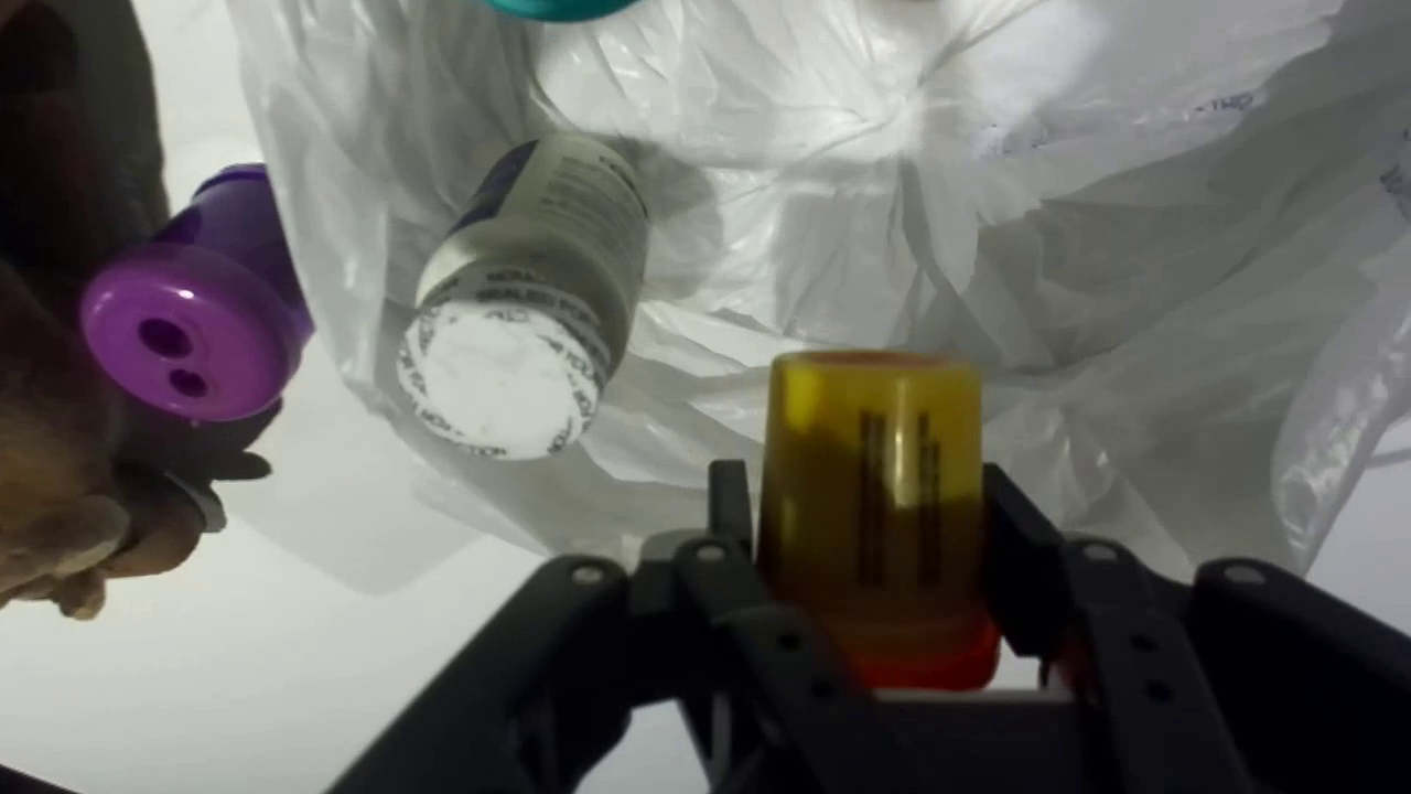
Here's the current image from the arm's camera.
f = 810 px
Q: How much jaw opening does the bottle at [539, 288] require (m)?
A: 0.043 meters
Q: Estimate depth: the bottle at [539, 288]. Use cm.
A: 15.3 centimeters
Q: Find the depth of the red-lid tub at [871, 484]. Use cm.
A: 14.5 centimeters
